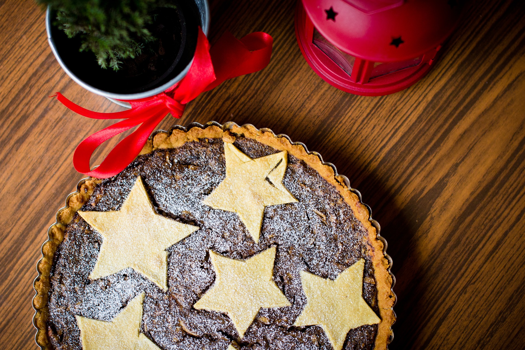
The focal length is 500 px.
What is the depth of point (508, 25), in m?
0.396
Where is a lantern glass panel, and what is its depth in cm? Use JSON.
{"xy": [393, 66], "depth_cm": 36.6}
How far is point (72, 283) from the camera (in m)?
0.376
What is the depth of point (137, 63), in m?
0.334
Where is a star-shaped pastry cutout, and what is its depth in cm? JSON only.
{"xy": [136, 237], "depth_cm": 37.0}
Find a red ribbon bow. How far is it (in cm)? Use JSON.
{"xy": [170, 99], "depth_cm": 34.0}
